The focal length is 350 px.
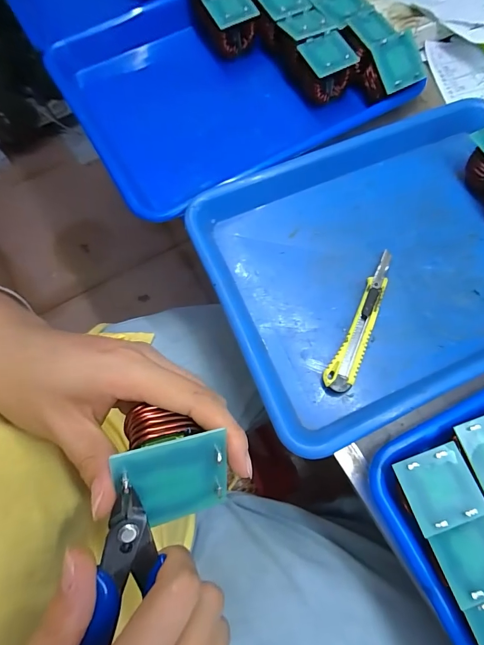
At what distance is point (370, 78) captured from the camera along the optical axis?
382 mm

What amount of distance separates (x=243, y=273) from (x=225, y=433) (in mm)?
201

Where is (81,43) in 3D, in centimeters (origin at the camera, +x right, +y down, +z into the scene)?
(-16.5, -29.8, 43.5)

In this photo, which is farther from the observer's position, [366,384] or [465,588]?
[366,384]

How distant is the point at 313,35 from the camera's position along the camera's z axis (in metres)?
0.370

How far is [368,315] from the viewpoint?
296 mm

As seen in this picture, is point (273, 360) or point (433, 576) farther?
point (273, 360)

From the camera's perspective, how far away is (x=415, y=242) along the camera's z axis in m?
0.328

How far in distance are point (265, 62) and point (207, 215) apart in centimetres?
22.6

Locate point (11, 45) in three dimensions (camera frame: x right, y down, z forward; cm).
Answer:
(-71.8, -88.1, 133.2)

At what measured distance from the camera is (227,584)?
32.9cm

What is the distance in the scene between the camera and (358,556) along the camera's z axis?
327mm

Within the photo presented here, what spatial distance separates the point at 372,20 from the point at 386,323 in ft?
1.057

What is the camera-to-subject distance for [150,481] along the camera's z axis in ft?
0.494

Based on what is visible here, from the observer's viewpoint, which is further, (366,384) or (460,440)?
(366,384)

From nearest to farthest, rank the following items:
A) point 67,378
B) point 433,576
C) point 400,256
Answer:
1. point 67,378
2. point 433,576
3. point 400,256

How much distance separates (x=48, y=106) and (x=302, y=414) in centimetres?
153.4

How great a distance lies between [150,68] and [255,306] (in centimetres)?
33.4

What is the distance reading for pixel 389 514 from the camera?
8.95 inches

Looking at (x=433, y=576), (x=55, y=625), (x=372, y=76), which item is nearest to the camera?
(x=55, y=625)

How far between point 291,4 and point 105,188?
1.168m

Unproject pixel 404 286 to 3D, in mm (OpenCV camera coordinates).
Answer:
(154, -31, 313)

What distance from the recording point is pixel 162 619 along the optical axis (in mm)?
124
